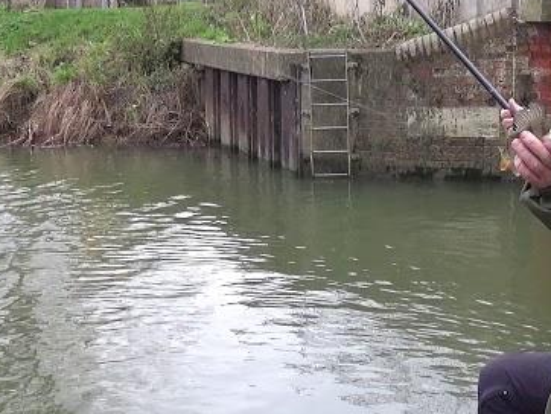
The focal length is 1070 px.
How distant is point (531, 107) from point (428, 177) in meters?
11.5

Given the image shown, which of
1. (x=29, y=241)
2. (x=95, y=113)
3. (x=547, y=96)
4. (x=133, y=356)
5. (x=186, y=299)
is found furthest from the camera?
(x=95, y=113)

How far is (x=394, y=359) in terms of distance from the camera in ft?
24.7

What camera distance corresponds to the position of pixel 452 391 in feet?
22.6

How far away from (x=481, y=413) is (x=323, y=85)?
1126 centimetres

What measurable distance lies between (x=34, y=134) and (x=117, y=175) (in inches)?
162

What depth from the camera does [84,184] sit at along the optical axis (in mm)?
15255

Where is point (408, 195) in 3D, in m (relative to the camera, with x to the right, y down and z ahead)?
(1.69, -0.14, 13.54)

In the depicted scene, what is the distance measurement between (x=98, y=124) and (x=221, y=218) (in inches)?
298

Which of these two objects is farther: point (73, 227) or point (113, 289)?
point (73, 227)

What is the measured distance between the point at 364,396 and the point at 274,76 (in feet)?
28.6

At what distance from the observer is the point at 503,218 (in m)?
12.3

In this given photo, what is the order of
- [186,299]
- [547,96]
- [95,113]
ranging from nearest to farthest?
[186,299] → [547,96] → [95,113]

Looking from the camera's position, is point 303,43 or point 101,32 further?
point 101,32

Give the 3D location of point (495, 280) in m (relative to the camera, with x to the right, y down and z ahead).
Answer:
(2.00, 0.67, 9.70)

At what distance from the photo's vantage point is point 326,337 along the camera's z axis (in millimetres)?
8110

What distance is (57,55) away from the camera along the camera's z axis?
2209 centimetres

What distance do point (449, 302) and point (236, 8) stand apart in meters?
12.6

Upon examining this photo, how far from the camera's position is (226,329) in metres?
8.31

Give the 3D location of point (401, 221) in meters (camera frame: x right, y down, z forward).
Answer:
(1.42, 0.16, 12.10)

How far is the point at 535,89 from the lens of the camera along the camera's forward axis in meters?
13.7

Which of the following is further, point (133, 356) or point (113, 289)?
point (113, 289)

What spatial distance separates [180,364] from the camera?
7.54 metres
